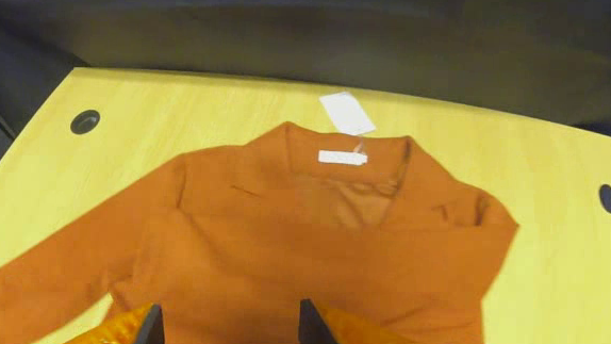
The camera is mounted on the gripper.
How far off is the spot at pixel [414, 160] from whoever took this picture?
413 mm
How far off is the spot at pixel [383, 240] from whoever took this picture?
357 mm
How far off is the spot at pixel [427, 187] from whoever took this picture?
393 mm
How far off is the spot at pixel [354, 23] from whoever took this picture?
358 mm
